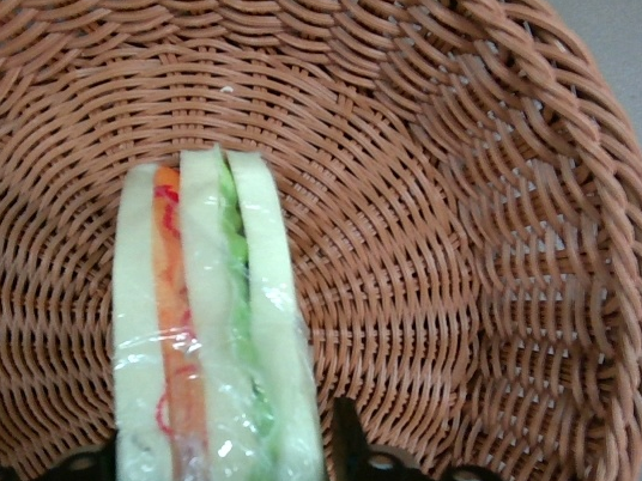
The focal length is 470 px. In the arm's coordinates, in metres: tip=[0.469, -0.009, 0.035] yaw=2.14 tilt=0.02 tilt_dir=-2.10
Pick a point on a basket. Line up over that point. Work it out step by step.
Basket: at (472, 263)
Where the gripper would land: (249, 418)
Error right in the picture ≈ 0.084 m
Error up in the picture ≈ 0.051 m
Picture right, in the arm's axes = (cos(yaw), sin(yaw)) = (cos(2.14), sin(2.14)) = (-0.539, 0.842)
Picture up, in the arm's axes = (-sin(yaw), cos(yaw)) = (-0.842, -0.539)
Move = error right × picture right + error up × picture up = 0.084 × (-0.539, 0.842) + 0.051 × (-0.842, -0.539) = (-0.088, 0.043) m
New position = tip + move = (0.469, -0.009) + (-0.088, 0.043) = (0.381, 0.034) m
Length of the move = √((-0.088)² + 0.043²) = 0.098 m
Lined up before moving (within 0.02 m)? 0.098 ≥ 0.02, so no
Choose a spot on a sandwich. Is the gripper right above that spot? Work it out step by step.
Sandwich: at (210, 371)
Where the gripper would land: (249, 418)
Error right in the picture ≈ -0.005 m
Error up in the picture ≈ 0.035 m
Picture right, in the arm's axes = (cos(yaw), sin(yaw)) = (cos(2.14), sin(2.14)) = (-0.539, 0.842)
Picture up, in the arm's axes = (-sin(yaw), cos(yaw)) = (-0.842, -0.539)
Move = error right × picture right + error up × picture up = -0.005 × (-0.539, 0.842) + 0.035 × (-0.842, -0.539) = (-0.027, -0.023) m
New position = tip + move = (0.469, -0.009) + (-0.027, -0.023) = (0.442, -0.032) m
Length of the move = √((-0.027)² + (-0.023)²) = 0.035 m
Lined up (within 0.02 m)? 0.035 ≥ 0.02, so no
